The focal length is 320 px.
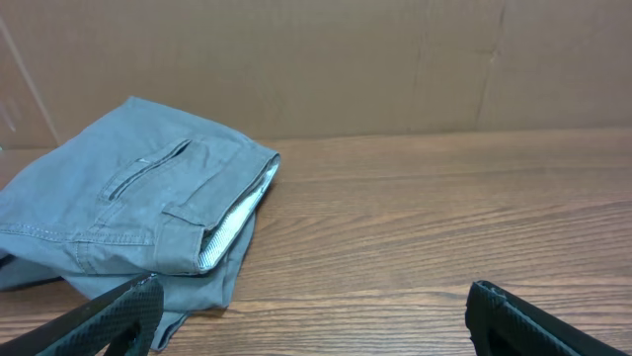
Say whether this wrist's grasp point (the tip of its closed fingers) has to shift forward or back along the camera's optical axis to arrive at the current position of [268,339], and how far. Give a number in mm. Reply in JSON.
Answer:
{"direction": "forward", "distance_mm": 165}

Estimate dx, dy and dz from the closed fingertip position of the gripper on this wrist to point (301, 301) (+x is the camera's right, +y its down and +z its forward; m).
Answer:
(-0.013, 0.078, 0.198)

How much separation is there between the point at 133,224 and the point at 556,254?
0.428m

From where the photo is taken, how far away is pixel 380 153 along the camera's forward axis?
21.93 inches

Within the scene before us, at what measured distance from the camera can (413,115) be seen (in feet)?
2.053

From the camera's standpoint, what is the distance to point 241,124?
60.2cm

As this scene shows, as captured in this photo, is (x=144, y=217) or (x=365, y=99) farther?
(x=365, y=99)

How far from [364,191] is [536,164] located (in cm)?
30.1

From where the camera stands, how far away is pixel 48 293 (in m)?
0.303

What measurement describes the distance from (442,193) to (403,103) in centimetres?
23.2

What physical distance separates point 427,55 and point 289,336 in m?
0.516

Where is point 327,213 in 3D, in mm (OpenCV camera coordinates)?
(13, 44, 411)

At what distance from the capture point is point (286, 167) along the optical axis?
20.33 inches

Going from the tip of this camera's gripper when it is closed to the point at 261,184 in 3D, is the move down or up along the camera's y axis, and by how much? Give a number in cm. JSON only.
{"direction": "up", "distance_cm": 2.7}

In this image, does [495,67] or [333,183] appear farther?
[495,67]

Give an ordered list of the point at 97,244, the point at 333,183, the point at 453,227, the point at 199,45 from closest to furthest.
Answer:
the point at 97,244 < the point at 453,227 < the point at 333,183 < the point at 199,45

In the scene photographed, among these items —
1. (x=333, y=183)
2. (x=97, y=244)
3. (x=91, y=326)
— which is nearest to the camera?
(x=91, y=326)

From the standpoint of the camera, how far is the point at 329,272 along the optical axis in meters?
0.323

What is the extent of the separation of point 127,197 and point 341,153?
13.43 inches

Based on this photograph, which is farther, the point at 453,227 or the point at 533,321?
the point at 453,227

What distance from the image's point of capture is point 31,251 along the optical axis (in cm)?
25.7

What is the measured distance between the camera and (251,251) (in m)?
0.350

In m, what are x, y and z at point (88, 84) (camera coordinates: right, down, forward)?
(-0.391, -0.161, 0.543)

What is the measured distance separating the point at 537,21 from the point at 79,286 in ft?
2.486

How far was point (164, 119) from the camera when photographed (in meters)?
0.436

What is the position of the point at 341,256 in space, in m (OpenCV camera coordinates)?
(0.026, 0.083, 0.343)

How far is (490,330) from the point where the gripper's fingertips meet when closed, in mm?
48
